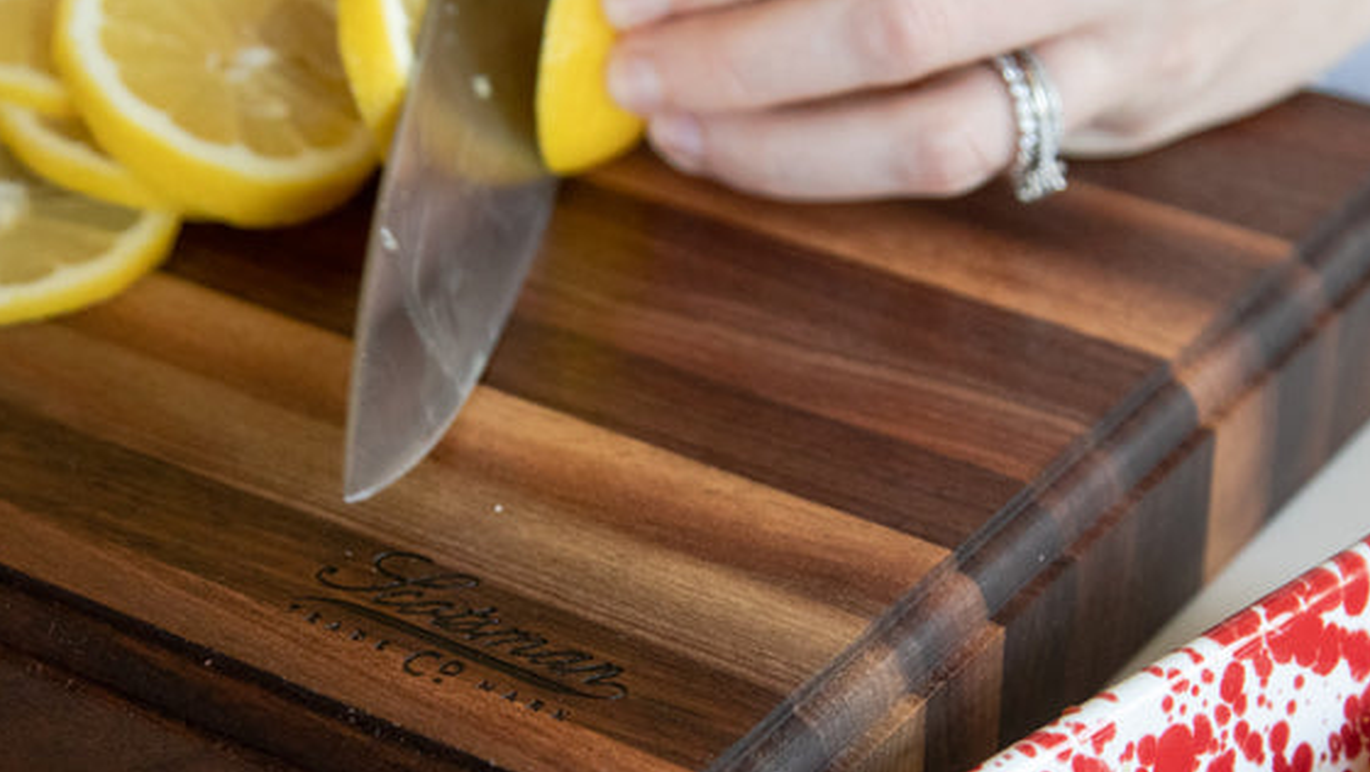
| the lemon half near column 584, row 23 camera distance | 0.617 meters |
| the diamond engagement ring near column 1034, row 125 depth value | 0.614 meters |
